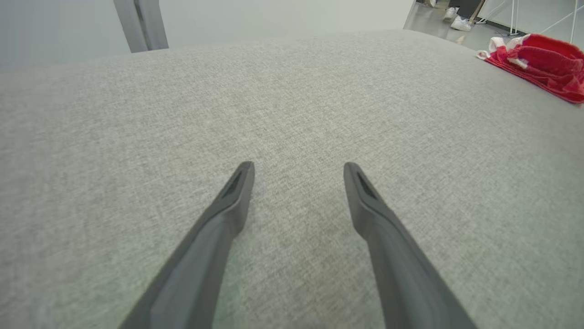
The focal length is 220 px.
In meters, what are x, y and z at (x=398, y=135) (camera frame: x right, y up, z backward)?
(0.075, 0.016, -0.157)

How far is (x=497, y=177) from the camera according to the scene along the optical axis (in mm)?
141

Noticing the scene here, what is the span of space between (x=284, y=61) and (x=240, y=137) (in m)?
0.130

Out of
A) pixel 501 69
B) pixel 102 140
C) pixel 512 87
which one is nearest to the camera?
pixel 102 140

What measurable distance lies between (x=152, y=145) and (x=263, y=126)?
63 mm

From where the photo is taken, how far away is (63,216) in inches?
3.41

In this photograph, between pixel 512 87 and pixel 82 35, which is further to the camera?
pixel 82 35

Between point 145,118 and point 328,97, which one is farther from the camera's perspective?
point 328,97

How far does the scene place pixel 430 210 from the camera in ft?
0.376

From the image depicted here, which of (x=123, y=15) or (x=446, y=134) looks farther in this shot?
(x=123, y=15)

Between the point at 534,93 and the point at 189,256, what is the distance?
0.428 meters

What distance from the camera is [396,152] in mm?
142

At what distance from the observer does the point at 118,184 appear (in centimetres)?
10.0

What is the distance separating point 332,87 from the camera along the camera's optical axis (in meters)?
0.195

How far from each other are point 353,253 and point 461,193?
82 mm

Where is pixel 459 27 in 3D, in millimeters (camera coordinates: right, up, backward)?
(1902, 1487, -2445)

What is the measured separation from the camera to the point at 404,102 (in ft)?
0.632

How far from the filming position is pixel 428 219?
0.111 m

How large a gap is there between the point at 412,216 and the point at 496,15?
3.935m

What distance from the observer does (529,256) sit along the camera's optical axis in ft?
0.348

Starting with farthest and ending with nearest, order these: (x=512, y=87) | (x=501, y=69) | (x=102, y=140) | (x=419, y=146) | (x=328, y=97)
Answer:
(x=501, y=69), (x=512, y=87), (x=328, y=97), (x=419, y=146), (x=102, y=140)

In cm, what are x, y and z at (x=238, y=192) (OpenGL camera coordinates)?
(-2.0, -1.3, -8.3)

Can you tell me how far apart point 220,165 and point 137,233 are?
46 millimetres
